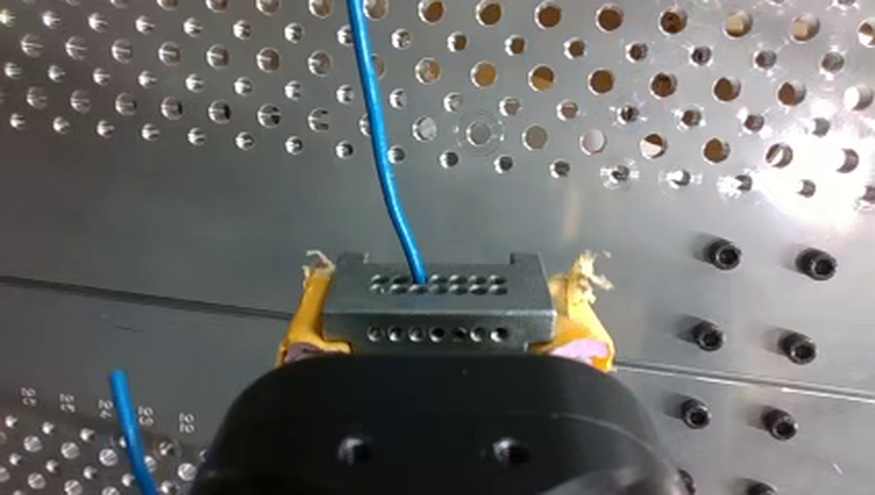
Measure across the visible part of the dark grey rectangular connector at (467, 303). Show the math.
Real span ≈ 4.2 cm
Endpoints: (327, 303), (549, 303)
Apparent span = 549 - 327 = 222 px
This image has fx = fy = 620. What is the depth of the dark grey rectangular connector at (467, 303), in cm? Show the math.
Distance = focal length * real span / apparent span = 620 * 4.2 / 222 = 11.7 cm
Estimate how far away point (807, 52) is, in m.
0.197
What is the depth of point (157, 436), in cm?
27.9
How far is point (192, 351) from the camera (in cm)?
26.5
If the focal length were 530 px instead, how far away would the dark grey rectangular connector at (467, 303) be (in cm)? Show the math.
Distance = focal length * real span / apparent span = 530 * 4.2 / 222 = 10.0 cm
